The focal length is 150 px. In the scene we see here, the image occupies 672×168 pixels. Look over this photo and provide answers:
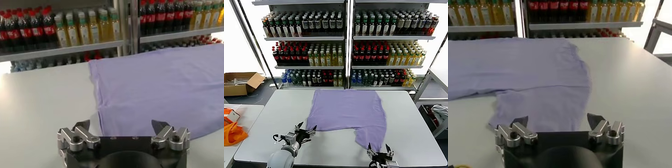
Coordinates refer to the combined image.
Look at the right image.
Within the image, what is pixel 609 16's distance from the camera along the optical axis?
1148mm

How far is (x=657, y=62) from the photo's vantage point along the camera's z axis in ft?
1.618

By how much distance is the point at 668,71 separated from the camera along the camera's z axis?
1.479 ft

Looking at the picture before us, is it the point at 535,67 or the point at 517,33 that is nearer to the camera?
the point at 535,67

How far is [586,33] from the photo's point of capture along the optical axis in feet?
4.601

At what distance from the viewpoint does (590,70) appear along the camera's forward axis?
438 millimetres

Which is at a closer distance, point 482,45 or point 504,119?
point 504,119

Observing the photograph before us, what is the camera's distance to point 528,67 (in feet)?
1.432

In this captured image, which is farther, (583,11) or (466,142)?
(583,11)

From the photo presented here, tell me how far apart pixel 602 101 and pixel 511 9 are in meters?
0.986

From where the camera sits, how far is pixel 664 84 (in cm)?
39.5

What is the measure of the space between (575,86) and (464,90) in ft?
0.842

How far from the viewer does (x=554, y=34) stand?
1320 mm

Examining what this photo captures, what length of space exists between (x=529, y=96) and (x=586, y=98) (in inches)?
4.97

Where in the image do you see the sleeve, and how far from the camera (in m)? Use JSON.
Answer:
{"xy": [539, 107], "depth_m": 0.307}

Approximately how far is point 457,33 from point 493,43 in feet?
3.229

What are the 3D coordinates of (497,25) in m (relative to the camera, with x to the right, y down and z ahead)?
(-0.441, -0.412, 1.057)

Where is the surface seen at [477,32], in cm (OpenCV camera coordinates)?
(-70.7, -44.0, 125.8)
